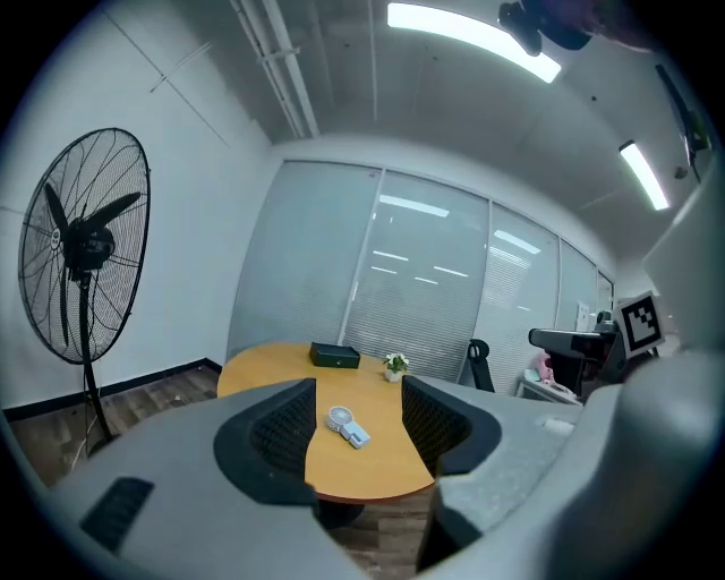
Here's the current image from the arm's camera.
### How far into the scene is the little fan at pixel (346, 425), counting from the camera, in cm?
39.7 cm

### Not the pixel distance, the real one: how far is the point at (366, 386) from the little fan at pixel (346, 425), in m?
0.337 m

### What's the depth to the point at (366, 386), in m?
0.720 m

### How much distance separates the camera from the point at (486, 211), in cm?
142.3 cm

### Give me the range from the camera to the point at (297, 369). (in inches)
27.7 in

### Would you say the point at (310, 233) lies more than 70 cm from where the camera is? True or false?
true

